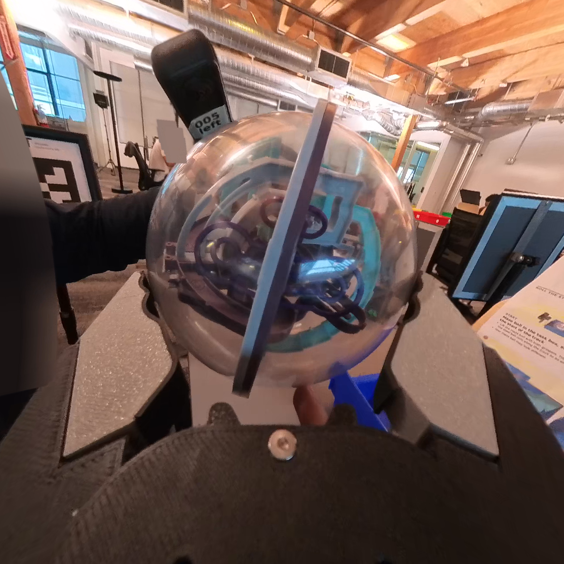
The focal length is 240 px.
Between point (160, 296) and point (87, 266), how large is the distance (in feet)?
1.116

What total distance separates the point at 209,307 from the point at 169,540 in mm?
69

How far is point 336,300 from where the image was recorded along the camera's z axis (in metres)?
0.097

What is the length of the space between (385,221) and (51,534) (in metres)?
0.127

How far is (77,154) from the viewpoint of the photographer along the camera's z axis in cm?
61.0

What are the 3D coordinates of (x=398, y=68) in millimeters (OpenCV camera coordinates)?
(2364, -4337, 4815)

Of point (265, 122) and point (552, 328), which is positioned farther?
point (552, 328)

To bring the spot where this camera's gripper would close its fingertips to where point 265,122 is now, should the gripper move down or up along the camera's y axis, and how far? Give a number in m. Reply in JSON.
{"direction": "up", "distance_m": 0.058}

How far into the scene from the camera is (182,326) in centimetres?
10.6

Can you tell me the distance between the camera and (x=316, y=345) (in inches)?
3.96

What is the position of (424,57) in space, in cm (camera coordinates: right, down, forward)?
(259.3, -406.9, 429.3)

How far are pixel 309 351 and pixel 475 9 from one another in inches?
226.23

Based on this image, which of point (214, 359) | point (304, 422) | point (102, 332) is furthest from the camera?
point (304, 422)

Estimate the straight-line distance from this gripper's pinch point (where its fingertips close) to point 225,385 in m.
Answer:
0.350

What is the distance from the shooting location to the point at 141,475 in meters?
0.045

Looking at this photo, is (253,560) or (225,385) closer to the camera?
(253,560)

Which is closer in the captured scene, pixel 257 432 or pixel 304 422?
pixel 257 432

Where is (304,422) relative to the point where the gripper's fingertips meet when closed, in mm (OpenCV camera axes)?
(17, 119, 24)

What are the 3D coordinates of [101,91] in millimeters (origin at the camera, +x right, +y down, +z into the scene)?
(-3659, -3850, 4789)

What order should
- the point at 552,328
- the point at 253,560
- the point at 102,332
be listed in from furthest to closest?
1. the point at 552,328
2. the point at 102,332
3. the point at 253,560

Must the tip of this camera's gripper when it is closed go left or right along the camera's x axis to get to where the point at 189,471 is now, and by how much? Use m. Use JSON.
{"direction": "left", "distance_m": 0.018}

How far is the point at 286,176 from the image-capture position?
0.096m

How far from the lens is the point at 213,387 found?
41.5cm

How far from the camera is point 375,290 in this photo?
102mm

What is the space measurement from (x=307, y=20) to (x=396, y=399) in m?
6.003

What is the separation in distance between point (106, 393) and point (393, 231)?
0.117m

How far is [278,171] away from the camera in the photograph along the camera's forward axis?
97 millimetres
